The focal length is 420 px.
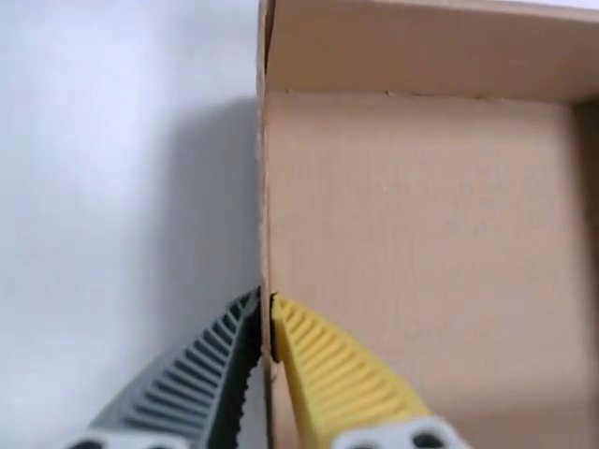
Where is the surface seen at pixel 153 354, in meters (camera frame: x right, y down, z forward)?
(-0.056, 0.048, 0.160)

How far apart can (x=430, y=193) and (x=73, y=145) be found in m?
0.146

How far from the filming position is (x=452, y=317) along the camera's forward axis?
175mm

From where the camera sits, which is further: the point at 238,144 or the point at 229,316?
the point at 238,144

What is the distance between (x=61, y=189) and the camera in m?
0.162

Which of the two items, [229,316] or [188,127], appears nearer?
[229,316]

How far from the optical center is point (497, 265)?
0.181 metres

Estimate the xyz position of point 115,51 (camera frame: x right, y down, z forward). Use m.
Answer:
(-0.074, -0.069, 0.169)

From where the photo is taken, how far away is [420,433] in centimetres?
7.4

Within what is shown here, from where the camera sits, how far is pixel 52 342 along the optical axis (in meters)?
0.157

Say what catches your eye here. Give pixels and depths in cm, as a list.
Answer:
- cardboard box [420, 225]: 18.0 cm

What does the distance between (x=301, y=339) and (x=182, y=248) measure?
0.260 ft

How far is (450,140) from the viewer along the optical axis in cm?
18.6

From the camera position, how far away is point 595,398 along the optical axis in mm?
174

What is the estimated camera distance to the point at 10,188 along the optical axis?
0.525 ft

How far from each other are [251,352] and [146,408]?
1.33 inches

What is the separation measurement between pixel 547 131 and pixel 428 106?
0.057 m
